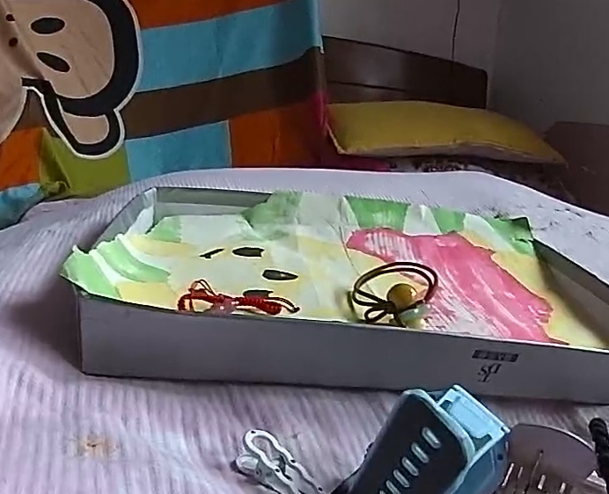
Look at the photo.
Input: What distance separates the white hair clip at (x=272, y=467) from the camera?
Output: Around 16.8 cm
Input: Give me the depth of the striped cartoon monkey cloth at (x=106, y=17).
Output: Around 147.2 cm
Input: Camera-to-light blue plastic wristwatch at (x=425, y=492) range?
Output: Around 12.7 cm
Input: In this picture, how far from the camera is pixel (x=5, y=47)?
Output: Around 123.4 cm
